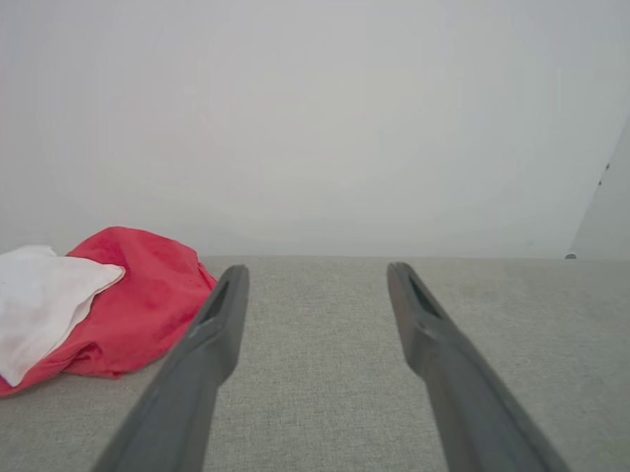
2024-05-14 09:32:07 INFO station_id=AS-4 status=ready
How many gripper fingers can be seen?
Two
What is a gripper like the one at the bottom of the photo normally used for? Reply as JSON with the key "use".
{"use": "grasping and holding objects"}
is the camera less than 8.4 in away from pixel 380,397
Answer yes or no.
no
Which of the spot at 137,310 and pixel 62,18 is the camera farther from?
pixel 62,18
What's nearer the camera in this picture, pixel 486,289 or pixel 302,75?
pixel 486,289
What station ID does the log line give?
AS-4
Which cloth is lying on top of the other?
The white one is on the red one
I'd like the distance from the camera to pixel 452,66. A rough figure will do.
21 in
